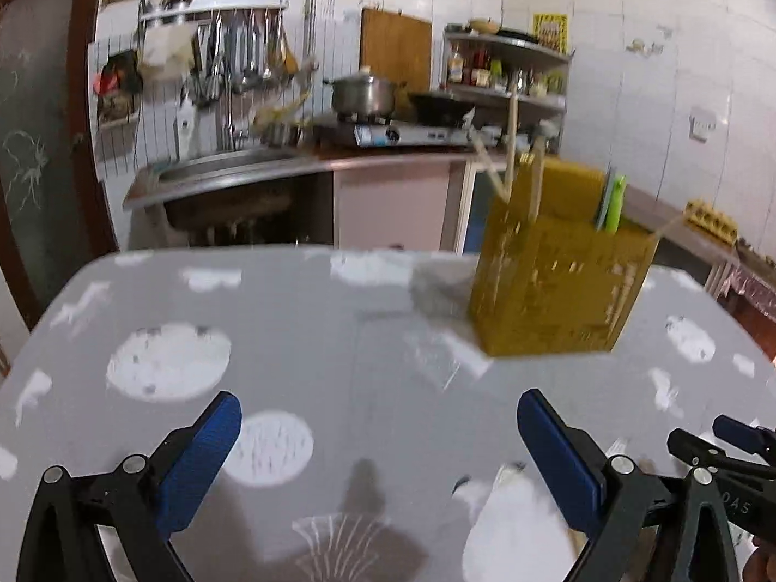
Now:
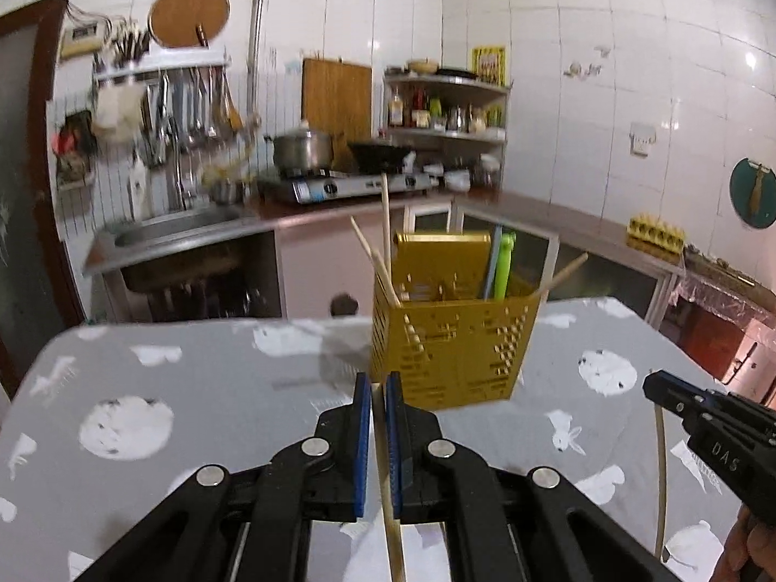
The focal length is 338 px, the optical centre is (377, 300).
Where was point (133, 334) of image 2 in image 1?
[181, 259]
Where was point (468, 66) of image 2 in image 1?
[529, 31]
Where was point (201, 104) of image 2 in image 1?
[255, 46]
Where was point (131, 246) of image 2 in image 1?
[177, 181]
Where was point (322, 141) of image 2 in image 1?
[384, 88]
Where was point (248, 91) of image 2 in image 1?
[305, 36]
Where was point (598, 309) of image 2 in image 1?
[672, 279]
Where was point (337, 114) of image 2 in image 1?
[396, 66]
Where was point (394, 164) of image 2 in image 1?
[455, 119]
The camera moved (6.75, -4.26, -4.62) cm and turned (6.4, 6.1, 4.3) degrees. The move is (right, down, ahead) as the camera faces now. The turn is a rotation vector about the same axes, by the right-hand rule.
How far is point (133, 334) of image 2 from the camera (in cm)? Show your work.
Same point in image 1: (181, 259)
Lens distortion: too large to triangulate
Estimated depth: about 40.2 cm
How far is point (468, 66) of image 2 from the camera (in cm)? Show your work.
Same point in image 1: (529, 31)
Lens distortion: too large to triangulate
Estimated depth: about 176.1 cm
